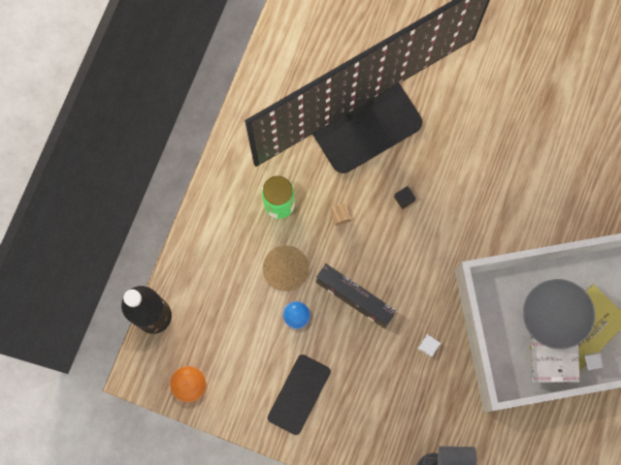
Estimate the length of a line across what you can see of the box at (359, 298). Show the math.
Real span ≈ 17.1 cm
Opposite edges: (320, 272), (390, 319)
Apparent span = sqrt((390 - 320)^2 + (319 - 272)^2) = 84 px
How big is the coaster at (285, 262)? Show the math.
Real span ≈ 9.6 cm
Opposite edges: (285, 245), (285, 291)
Apparent span = 291 - 245 = 46 px
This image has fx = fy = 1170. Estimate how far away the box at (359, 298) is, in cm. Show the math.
Depth = focal length * real span / apparent span = 1170 * 17.1 / 84 = 238.2 cm
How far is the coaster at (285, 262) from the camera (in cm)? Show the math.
Depth = focal length * real span / apparent span = 1170 * 9.6 / 46 = 244.2 cm
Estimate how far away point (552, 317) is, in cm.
235.4
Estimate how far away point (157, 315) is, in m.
2.260
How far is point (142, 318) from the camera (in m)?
2.236
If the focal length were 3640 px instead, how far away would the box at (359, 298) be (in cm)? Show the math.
Depth = focal length * real span / apparent span = 3640 * 17.1 / 84 = 741.0 cm
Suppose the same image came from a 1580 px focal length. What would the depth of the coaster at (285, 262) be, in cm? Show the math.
Depth = focal length * real span / apparent span = 1580 * 9.6 / 46 = 329.7 cm
